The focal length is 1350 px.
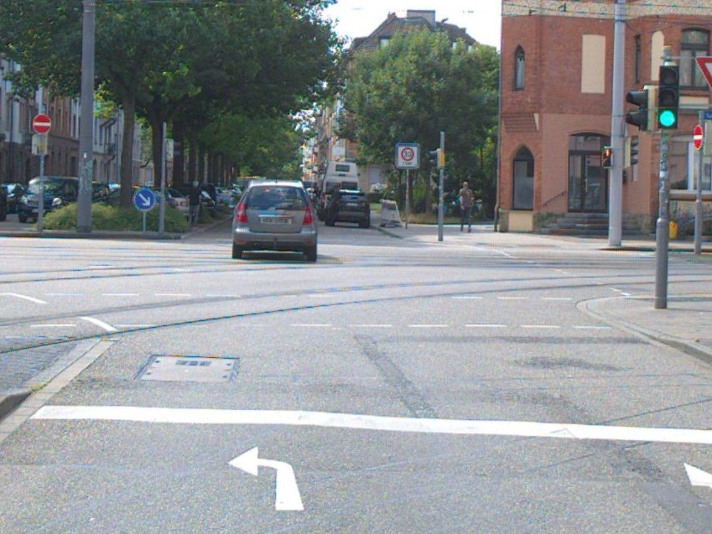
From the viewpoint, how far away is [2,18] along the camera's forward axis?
42.8 metres

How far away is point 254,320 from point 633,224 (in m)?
36.1

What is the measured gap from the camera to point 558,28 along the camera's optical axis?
49586 mm

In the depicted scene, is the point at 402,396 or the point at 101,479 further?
the point at 402,396

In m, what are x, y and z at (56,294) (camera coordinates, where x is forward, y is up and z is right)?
(17.57, -0.35, -3.89)

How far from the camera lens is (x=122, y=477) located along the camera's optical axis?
23.0 ft

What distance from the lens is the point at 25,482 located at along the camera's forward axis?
682 centimetres

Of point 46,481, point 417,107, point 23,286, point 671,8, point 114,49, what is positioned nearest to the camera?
point 46,481

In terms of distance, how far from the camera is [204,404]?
9.29 meters

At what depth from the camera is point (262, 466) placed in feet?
24.2

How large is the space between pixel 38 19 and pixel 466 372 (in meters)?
35.0

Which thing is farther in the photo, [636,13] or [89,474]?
[636,13]

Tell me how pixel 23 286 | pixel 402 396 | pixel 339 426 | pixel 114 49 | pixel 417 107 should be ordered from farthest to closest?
1. pixel 417 107
2. pixel 114 49
3. pixel 23 286
4. pixel 402 396
5. pixel 339 426

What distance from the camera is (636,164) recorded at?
50.2 meters

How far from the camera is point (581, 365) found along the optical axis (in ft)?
40.4

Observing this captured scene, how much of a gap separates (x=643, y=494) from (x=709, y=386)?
4.45 m

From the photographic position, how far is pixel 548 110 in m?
49.8

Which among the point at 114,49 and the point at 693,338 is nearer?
the point at 693,338

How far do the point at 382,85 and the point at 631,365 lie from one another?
6114 centimetres

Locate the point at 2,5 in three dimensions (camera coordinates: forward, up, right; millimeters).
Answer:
(43335, 8083, -11487)

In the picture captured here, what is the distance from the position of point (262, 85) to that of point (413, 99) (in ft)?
58.3

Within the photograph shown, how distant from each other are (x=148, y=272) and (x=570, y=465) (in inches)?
619

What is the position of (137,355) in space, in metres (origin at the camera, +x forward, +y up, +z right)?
(11.87, -0.73, -1.91)
